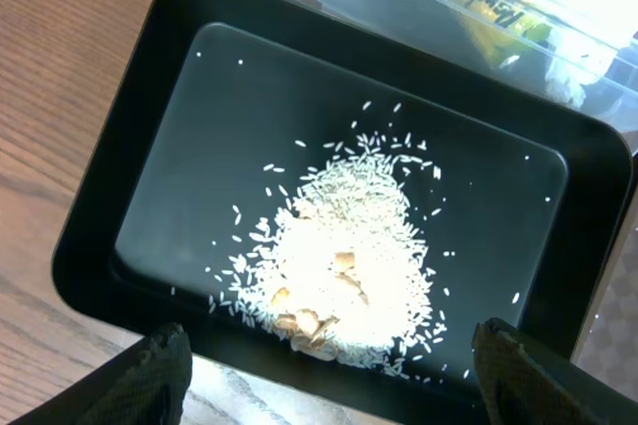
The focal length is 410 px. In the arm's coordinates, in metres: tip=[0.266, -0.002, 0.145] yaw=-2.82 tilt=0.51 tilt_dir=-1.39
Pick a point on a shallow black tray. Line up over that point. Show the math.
Shallow black tray: pixel (212, 115)
Where the gripper would land: (306, 266)
Error right in the image ≈ -0.058 m
Error up in the image ≈ 0.089 m
Image right, in the arm's axes = (cos(yaw), sin(yaw)) = (cos(-2.82), sin(-2.82)) = (-0.949, -0.316)
Image up, in the arm's axes = (-sin(yaw), cos(yaw)) = (0.316, -0.949)
Move = error right * image right + error up * image up = -0.058 * (-0.949, -0.316) + 0.089 * (0.316, -0.949) = (0.083, -0.066) m
Goal = tip + move = (0.266, -0.002) + (0.083, -0.066) = (0.349, -0.068) m
Distance to move = sqrt(0.083^2 + (-0.066)^2) = 0.106 m
Lined up before moving (within 0.02 m)? 0.106 >= 0.02, so no
